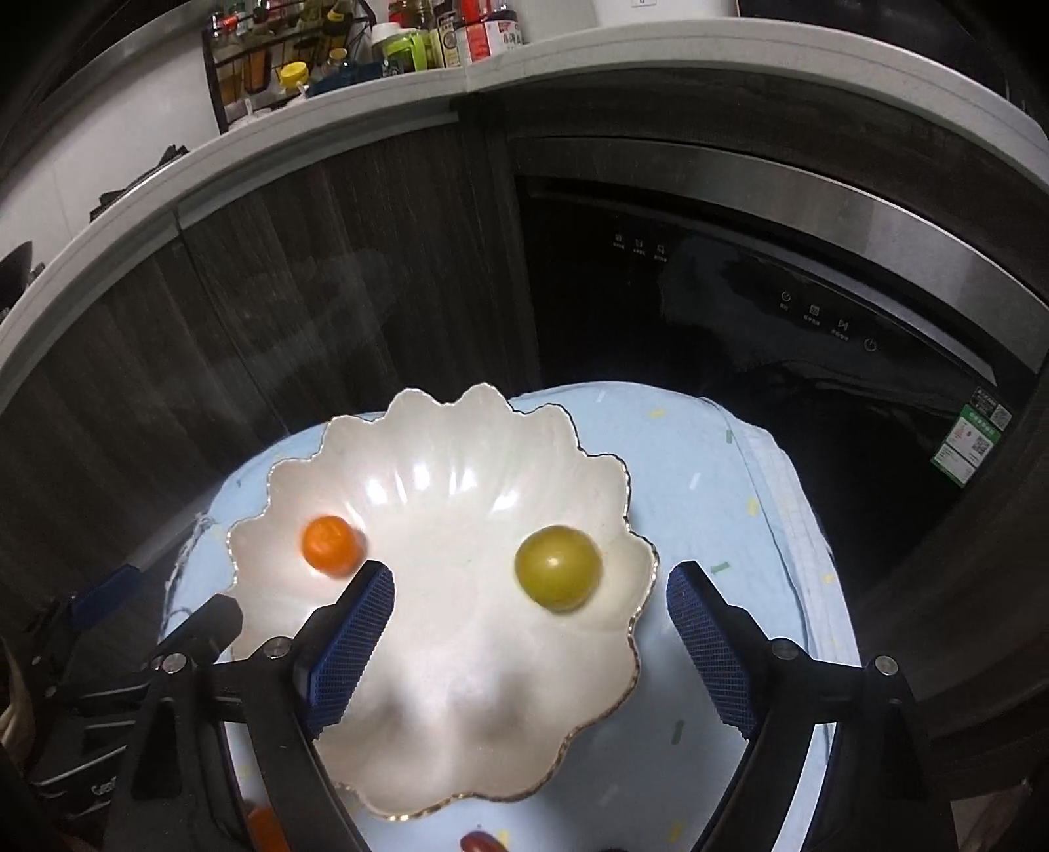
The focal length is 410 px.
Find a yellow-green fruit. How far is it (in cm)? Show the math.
Position in the image: (558, 560)
Edges: (529, 536), (589, 596)
Size in pixels = sqrt((589 - 529)**2 + (596 - 536)**2) = 85 px
True size ~ 4.8 cm
Depth = focal length * true size / size in pixels = 410 * 4.8 / 85 = 23.2 cm
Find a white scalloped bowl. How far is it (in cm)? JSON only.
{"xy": [478, 684], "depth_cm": 21.2}
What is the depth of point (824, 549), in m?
0.23
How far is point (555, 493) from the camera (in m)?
0.27
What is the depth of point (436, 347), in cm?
57.2
